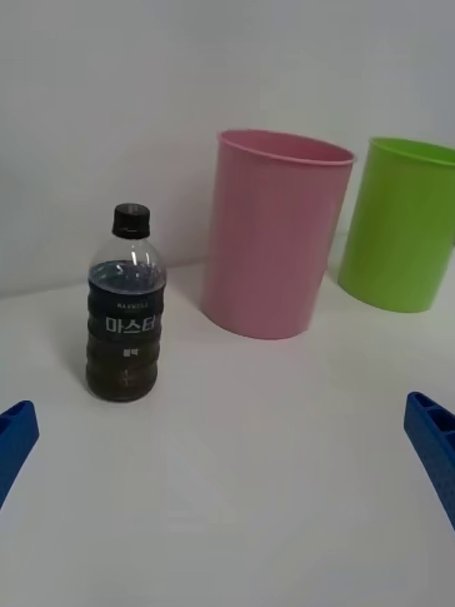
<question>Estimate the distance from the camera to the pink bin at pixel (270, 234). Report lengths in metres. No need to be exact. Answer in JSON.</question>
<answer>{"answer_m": 0.54}</answer>
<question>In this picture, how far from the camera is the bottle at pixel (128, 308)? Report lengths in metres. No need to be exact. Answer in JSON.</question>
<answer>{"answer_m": 0.42}</answer>
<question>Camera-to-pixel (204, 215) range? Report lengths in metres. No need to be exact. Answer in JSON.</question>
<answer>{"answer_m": 0.74}</answer>
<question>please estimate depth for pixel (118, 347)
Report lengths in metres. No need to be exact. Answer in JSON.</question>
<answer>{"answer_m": 0.44}</answer>
